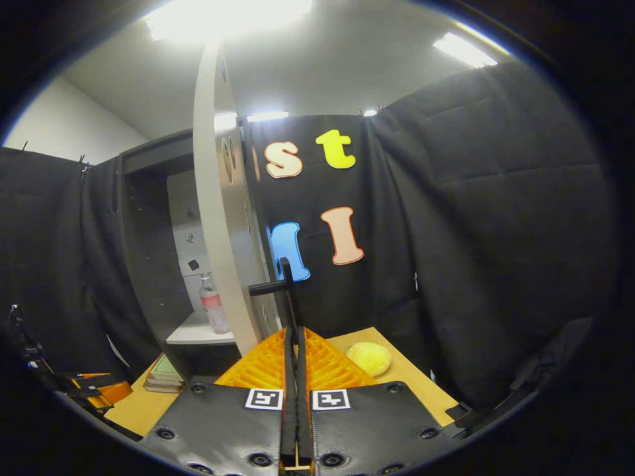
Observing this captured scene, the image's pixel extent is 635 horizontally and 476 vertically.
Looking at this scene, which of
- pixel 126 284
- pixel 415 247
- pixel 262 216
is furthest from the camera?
pixel 415 247

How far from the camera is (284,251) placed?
93.7 centimetres

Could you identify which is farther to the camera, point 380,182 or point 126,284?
point 380,182

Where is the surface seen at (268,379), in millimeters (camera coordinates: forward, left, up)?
(68, 19, -67)

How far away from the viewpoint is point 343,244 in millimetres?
1056

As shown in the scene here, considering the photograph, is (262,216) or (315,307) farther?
(315,307)

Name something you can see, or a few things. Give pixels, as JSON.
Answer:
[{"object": "door handle", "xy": [286, 285]}]

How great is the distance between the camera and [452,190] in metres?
0.750

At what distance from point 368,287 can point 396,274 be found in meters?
0.172

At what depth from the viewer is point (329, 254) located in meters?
1.025

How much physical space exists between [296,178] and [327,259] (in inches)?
18.91

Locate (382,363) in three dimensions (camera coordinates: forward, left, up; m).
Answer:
(0.553, -0.227, -0.462)

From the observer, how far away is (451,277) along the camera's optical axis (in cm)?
77.4

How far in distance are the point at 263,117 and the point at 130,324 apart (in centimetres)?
141.5

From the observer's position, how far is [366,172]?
1.145 metres

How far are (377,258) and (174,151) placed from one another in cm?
101.6

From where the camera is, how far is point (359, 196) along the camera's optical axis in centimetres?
111.7

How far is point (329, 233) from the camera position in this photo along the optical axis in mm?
1039
